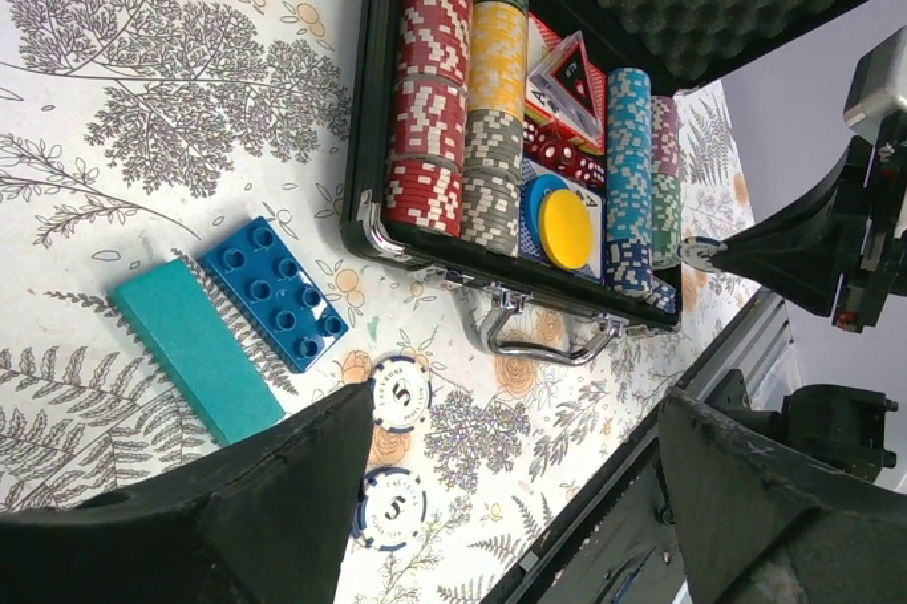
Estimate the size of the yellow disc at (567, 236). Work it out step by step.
Physical size ≈ 5.1 cm
Edges: (567, 190), (567, 270)
Apparent size = 270 − 190 = 80 px
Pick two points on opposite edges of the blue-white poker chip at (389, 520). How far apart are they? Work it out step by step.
Physical size ≈ 3.9 cm
Edges: (382, 549), (402, 468)
Apparent size = √((402 − 382)² + (549 − 468)²) = 83 px
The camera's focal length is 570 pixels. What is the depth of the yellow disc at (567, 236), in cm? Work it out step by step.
Distance = focal length × physical size / apparent size = 570 × 5.1 / 80 = 36.3 cm
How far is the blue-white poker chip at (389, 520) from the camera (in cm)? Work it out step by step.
Distance = focal length × physical size / apparent size = 570 × 3.9 / 83 = 26.8 cm
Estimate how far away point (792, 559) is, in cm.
7.5
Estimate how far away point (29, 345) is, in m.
0.190
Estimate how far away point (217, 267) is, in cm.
22.8
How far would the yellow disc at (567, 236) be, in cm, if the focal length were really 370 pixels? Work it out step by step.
Distance = focal length × physical size / apparent size = 370 × 5.1 / 80 = 23.6 cm
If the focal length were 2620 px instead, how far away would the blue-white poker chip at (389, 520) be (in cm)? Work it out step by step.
Distance = focal length × physical size / apparent size = 2620 × 3.9 / 83 = 123.1 cm
